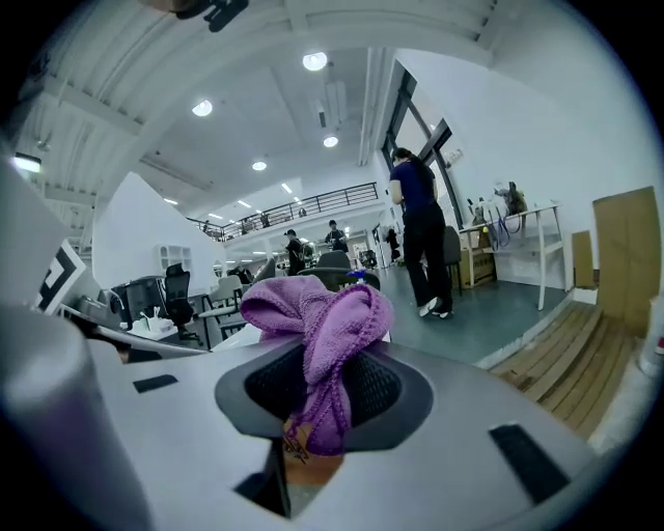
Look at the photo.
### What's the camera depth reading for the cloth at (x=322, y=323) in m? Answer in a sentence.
In this image, the depth of the cloth at (x=322, y=323) is roughly 0.07 m.

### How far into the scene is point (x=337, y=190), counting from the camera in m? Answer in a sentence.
The camera's distance to point (x=337, y=190) comes out to 6.00 m.

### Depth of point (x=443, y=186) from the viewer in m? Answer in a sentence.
The depth at point (x=443, y=186) is 2.79 m.

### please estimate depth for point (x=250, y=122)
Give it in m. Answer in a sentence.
Looking through the camera, point (x=250, y=122) is about 3.13 m away.

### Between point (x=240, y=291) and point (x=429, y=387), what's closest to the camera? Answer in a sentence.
Weighing point (x=240, y=291) against point (x=429, y=387) for camera distance, the nearer is point (x=429, y=387).

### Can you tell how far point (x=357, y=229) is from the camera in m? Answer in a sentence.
The distance between the lens and point (x=357, y=229) is 6.26 m.

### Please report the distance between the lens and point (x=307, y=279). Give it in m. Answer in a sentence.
Looking through the camera, point (x=307, y=279) is about 0.10 m away.

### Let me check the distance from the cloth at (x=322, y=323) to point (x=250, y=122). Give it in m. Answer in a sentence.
The distance of the cloth at (x=322, y=323) from point (x=250, y=122) is about 5.28 m.

